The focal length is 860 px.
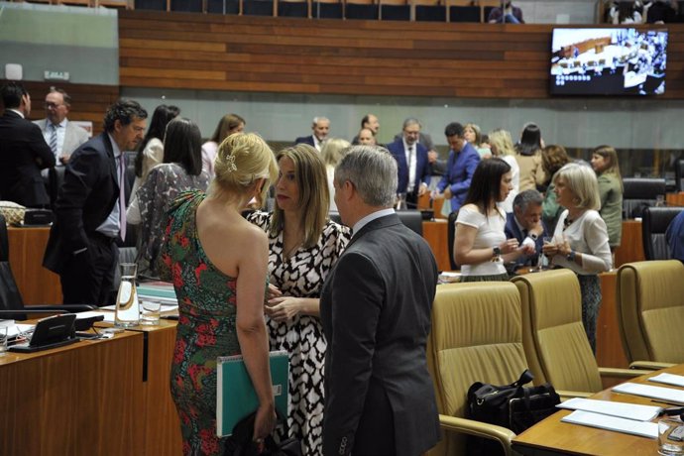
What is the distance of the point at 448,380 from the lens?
3107mm

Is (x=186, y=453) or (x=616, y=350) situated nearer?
(x=186, y=453)

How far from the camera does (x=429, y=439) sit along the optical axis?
2.34 metres

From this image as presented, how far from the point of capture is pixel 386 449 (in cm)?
222

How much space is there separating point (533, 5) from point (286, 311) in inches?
430

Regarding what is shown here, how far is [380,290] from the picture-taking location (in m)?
2.18

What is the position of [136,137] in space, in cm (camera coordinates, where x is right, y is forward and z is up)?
(-104, 433, 46)

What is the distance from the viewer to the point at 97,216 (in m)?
4.26

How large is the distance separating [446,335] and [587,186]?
188 centimetres

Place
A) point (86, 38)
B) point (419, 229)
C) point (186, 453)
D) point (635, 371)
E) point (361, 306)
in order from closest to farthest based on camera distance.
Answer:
point (361, 306)
point (186, 453)
point (635, 371)
point (419, 229)
point (86, 38)

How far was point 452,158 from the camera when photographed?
27.4ft

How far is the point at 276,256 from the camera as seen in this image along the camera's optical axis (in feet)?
9.74

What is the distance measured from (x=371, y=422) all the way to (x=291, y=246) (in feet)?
3.00

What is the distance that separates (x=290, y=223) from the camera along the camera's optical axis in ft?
9.84

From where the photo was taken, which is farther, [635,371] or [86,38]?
[86,38]

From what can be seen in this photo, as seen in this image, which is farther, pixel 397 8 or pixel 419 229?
pixel 397 8

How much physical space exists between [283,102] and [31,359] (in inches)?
360

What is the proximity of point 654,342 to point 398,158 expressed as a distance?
4371 millimetres

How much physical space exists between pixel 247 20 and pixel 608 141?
527 centimetres

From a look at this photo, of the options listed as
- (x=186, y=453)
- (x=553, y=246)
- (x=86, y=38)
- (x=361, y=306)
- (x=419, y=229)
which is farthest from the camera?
(x=86, y=38)

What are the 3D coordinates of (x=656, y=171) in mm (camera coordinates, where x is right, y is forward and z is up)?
(4466, 12148, 809)

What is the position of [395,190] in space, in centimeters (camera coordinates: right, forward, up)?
(15, 238, 10)

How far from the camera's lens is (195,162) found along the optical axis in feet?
14.5
